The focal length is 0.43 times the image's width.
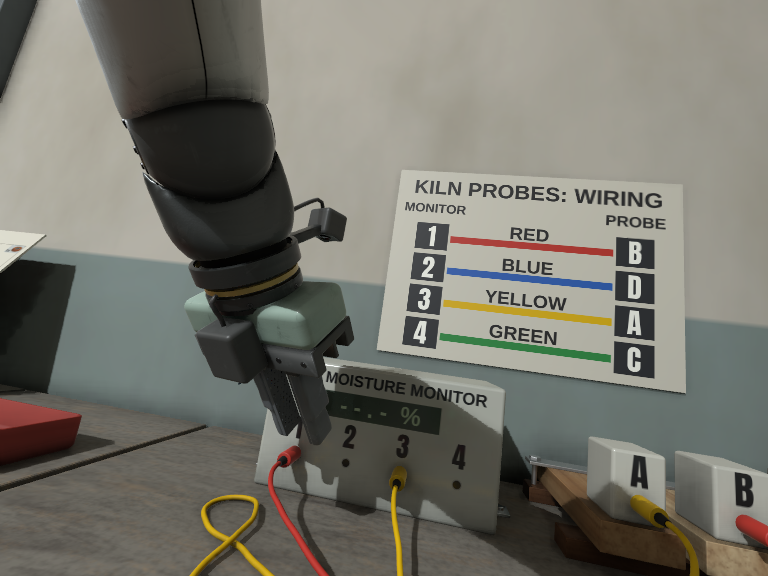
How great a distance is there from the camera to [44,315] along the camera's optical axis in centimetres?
63.0

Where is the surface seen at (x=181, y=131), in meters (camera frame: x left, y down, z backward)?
(0.097, -0.075, -0.167)

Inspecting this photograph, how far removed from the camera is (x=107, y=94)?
2.338ft

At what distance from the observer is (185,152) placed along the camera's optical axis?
172 mm

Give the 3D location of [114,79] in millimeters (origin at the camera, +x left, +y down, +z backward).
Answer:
(115, -89, -148)

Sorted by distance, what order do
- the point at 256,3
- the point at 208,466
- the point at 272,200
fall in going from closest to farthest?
the point at 256,3
the point at 272,200
the point at 208,466

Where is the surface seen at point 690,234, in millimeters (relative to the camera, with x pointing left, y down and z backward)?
(-443, -77, -502)

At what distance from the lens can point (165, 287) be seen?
606 mm

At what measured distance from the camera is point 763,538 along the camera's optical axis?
25.1 cm

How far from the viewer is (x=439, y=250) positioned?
1.790 feet

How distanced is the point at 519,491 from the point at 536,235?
35.4 cm

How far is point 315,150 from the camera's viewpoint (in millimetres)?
617

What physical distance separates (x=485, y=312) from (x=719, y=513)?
303mm

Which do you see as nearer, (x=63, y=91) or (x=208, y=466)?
(x=208, y=466)

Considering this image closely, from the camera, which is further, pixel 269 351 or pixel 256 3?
pixel 269 351

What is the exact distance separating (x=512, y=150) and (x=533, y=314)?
269 millimetres

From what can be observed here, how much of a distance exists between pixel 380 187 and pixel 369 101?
0.169 metres

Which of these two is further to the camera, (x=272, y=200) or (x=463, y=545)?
(x=463, y=545)

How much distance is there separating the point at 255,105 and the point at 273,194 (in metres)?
0.048

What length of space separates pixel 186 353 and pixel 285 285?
1.497 feet

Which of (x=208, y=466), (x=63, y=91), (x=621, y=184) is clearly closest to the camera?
(x=208, y=466)

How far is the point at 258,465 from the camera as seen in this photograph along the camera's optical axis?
35.5cm

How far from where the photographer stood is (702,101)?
537mm
